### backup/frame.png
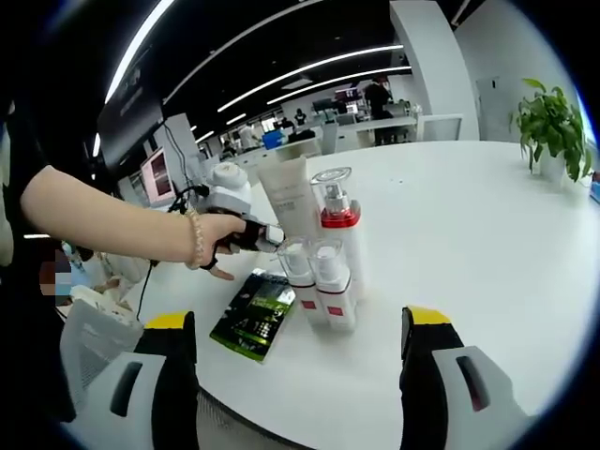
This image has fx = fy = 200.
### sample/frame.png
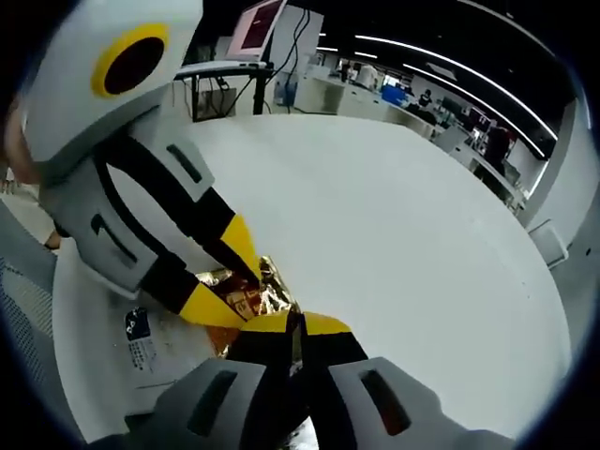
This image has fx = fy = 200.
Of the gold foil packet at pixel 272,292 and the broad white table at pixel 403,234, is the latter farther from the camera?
Yes
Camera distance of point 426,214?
249 mm
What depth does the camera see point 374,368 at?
51 mm
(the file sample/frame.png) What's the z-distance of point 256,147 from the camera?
294 mm
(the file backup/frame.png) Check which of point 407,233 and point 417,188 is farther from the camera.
Point 417,188
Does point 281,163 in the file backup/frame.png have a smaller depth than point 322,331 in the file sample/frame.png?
No
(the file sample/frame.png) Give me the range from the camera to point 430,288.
157 mm
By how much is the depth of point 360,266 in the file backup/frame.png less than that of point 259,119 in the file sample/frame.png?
196 mm
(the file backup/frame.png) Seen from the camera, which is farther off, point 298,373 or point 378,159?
Point 378,159
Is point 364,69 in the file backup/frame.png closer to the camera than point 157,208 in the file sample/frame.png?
No
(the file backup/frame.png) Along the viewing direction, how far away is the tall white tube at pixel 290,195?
206 mm
